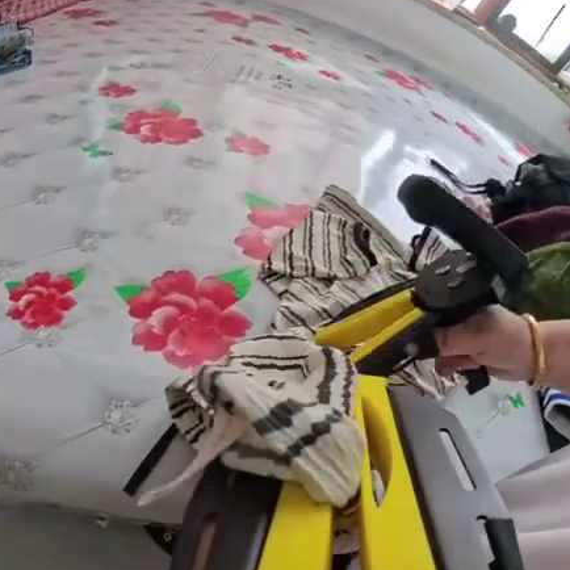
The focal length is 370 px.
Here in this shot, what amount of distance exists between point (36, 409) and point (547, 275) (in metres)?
0.737

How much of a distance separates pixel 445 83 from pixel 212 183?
1734 mm

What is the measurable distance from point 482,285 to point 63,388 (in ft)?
1.176

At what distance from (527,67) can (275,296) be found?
2.082 meters

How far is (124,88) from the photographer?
69.2 centimetres

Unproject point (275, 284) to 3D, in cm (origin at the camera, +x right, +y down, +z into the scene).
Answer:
(-1.2, -0.1, 44.3)

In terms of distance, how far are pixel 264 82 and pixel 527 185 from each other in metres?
0.675

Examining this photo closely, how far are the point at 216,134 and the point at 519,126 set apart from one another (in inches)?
77.18

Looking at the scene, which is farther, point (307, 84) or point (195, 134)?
point (307, 84)

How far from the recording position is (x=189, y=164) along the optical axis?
56.4 centimetres

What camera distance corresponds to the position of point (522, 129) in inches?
71.09

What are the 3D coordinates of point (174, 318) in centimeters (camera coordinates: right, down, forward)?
(-11.5, 3.1, 37.6)

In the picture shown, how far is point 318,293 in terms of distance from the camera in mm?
450

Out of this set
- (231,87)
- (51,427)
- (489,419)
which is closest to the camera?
(51,427)

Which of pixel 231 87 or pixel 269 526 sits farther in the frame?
pixel 231 87

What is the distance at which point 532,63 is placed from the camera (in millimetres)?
1606

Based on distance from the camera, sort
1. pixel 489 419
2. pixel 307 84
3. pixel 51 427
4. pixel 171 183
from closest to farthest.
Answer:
pixel 51 427 → pixel 489 419 → pixel 171 183 → pixel 307 84

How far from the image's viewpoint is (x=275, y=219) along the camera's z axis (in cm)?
53.1

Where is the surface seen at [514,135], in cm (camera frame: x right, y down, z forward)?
(119.6, -89.3, 173.6)

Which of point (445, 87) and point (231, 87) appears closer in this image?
point (231, 87)

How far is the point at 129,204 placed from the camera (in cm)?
47.2

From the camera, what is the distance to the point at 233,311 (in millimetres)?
402

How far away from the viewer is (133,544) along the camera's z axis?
268 mm
